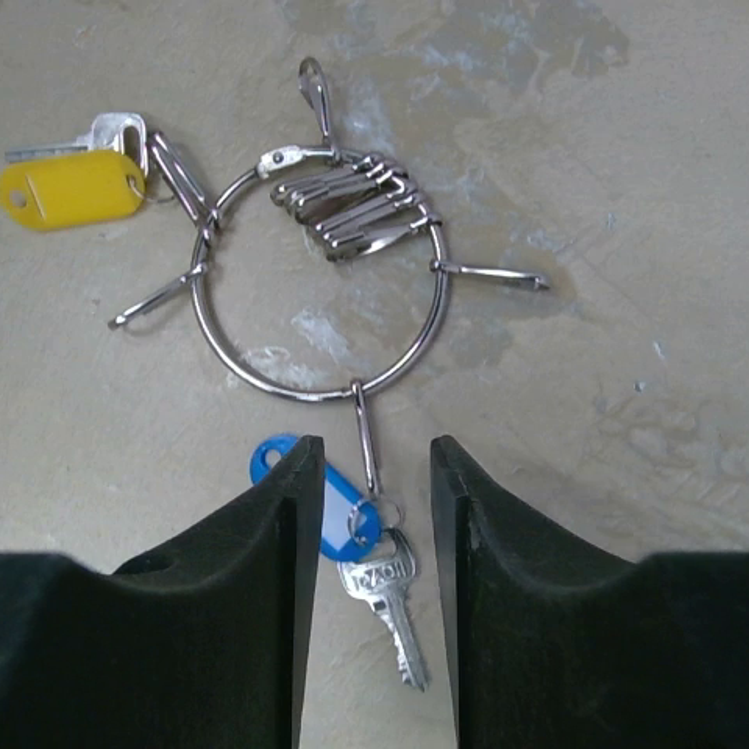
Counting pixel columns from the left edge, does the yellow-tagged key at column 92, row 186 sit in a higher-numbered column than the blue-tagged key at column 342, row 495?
no
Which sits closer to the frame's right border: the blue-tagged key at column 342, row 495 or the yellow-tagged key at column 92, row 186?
the blue-tagged key
